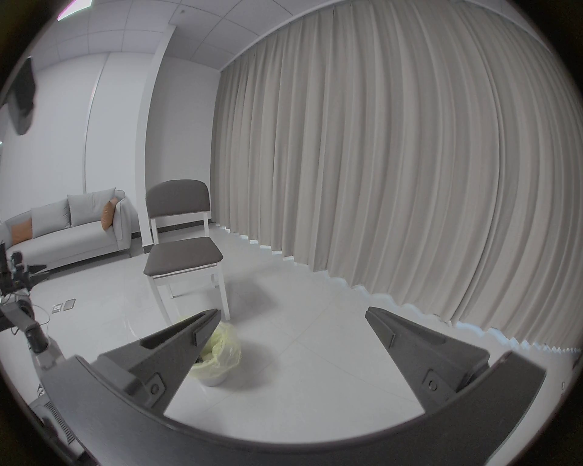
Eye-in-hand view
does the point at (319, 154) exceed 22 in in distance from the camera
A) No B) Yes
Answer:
B
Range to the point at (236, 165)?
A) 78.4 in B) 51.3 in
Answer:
A
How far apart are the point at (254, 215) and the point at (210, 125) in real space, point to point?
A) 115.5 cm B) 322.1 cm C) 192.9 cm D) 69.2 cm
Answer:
C
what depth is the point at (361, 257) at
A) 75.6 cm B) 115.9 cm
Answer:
B
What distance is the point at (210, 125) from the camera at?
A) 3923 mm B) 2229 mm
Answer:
B
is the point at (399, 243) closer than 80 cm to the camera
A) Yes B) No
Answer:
B
